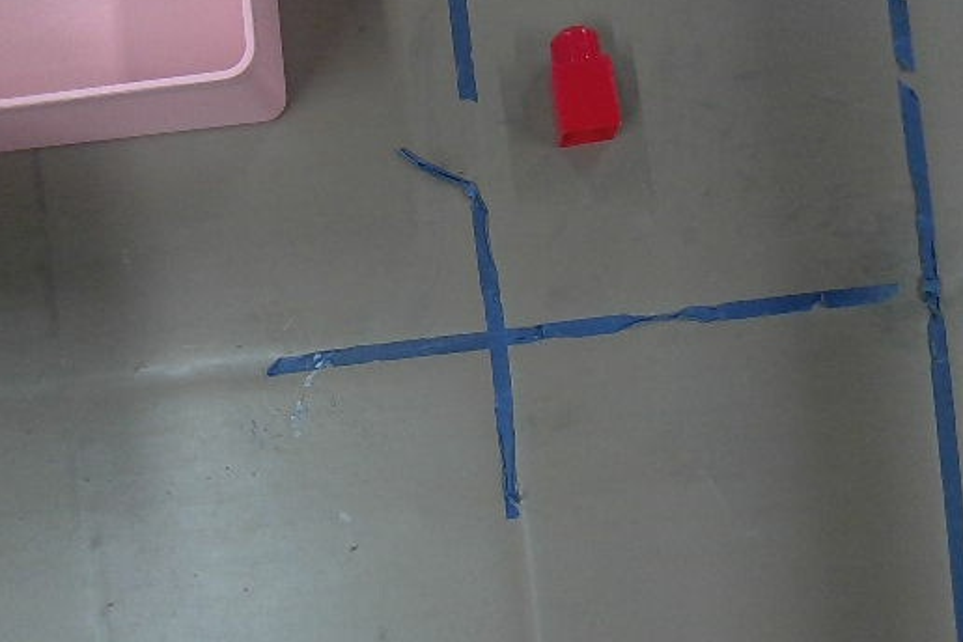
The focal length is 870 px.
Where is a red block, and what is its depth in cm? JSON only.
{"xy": [585, 71], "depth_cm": 45.2}
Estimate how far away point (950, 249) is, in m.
0.47
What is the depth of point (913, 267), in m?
0.47
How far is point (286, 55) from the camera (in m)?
0.49
